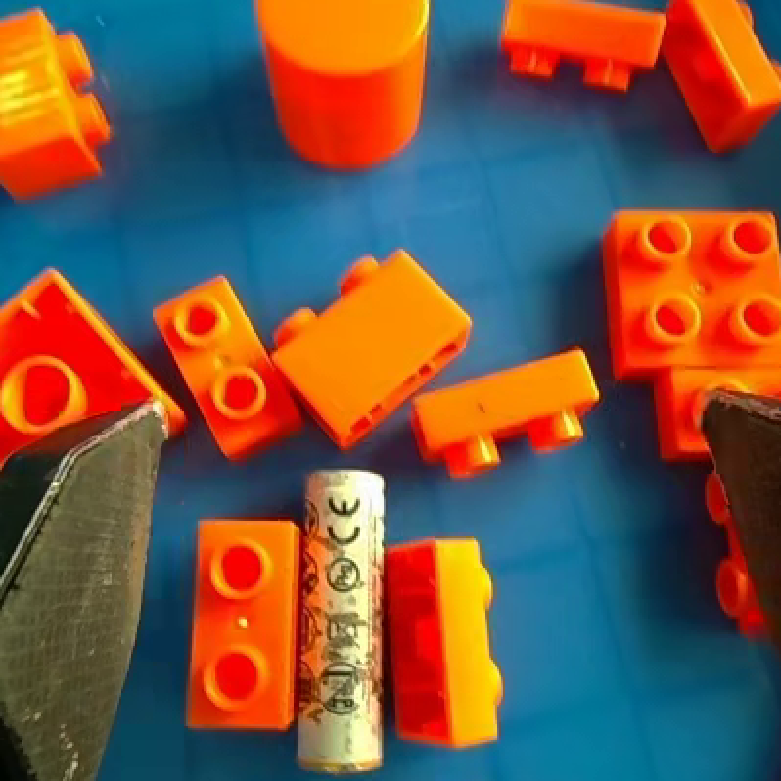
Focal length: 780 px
width (the battery) ... 0.013 m
the battery max extent ... 0.046 m
